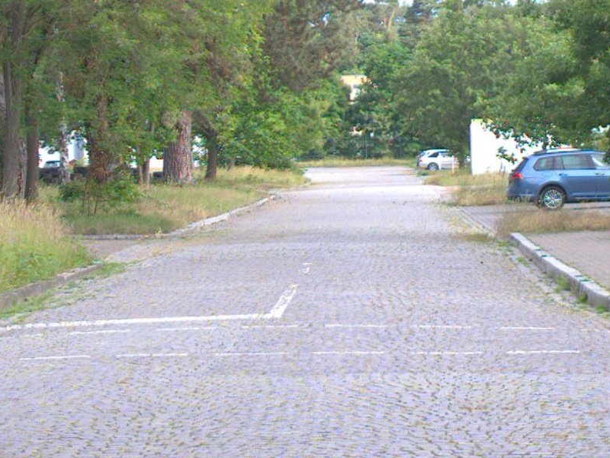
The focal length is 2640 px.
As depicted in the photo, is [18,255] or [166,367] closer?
[166,367]

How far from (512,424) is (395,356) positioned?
16.3ft

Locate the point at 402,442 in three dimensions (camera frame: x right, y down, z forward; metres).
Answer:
(0.49, 1.06, 13.25)

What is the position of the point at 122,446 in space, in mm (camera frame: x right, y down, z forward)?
(-911, 1076, 13213)

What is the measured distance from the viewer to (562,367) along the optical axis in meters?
17.9

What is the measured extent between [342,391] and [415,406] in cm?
95

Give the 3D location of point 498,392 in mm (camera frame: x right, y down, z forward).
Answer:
(1175, 984, 16044)

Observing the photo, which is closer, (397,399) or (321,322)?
(397,399)

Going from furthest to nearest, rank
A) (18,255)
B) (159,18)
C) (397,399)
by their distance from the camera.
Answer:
(159,18), (18,255), (397,399)

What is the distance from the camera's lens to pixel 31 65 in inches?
2018

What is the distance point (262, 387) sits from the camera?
1645 cm

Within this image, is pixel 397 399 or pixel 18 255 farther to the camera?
pixel 18 255

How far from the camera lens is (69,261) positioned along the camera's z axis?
3279 centimetres

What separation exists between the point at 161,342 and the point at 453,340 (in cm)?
229

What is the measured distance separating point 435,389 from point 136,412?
216 cm

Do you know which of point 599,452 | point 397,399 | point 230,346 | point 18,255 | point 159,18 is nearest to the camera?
point 599,452

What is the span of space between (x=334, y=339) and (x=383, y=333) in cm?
55

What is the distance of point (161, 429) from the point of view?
14069mm

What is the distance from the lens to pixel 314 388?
16.4 metres

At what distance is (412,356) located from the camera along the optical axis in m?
19.2

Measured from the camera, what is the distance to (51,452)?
1295 cm

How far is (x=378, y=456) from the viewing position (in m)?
12.6

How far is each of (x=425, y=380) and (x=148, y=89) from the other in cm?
3252
